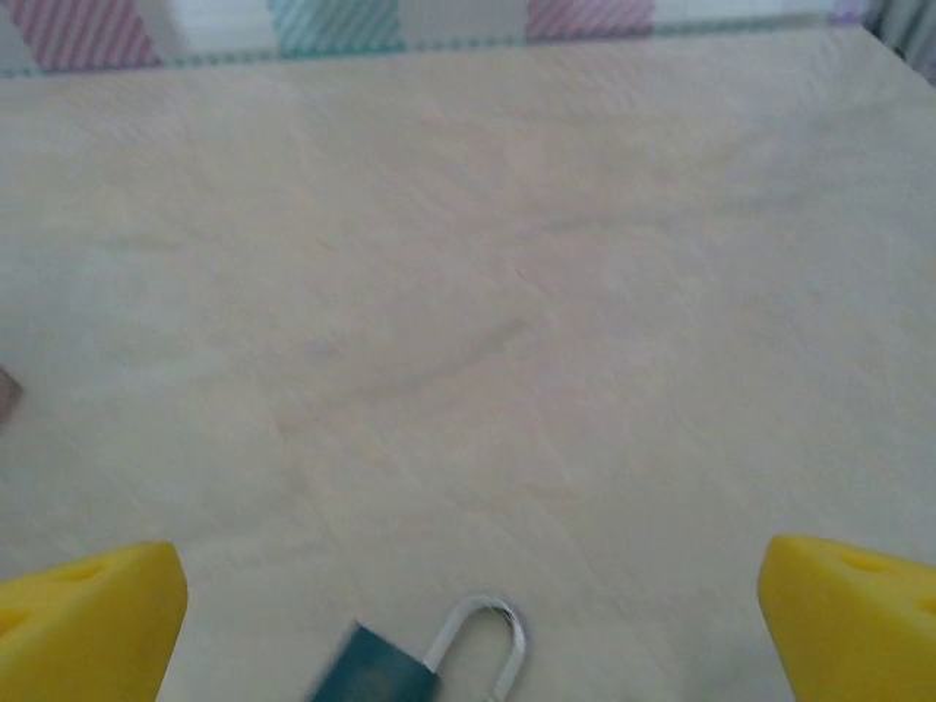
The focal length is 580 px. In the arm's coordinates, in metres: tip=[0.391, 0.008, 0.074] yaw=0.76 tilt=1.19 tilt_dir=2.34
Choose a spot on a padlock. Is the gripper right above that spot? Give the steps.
Padlock: at (380, 673)
Going straight down, the gripper lands at: (478, 668)
Offset right in the picture ≈ -0.022 m
Offset up in the picture ≈ -0.003 m
Picture right, in the arm's axes = (cos(yaw), sin(yaw)) = (cos(0.76), sin(0.76)) = (0.725, 0.689)
Picture up, in the arm's axes = (-sin(yaw), cos(yaw)) = (-0.689, 0.725)
Move = offset right × picture right + offset up × picture up = -0.022 × (0.725, 0.689) + (-0.003) × (-0.689, 0.725) = (-0.014, -0.017) m
Goal = tip + move = (0.391, 0.008) + (-0.014, -0.017) = (0.377, -0.009) m
Distance to move = √((-0.014)² + (-0.017)²) = 0.022 m
Lined up (within 0.02 m)? 0.022 ≥ 0.02, so no
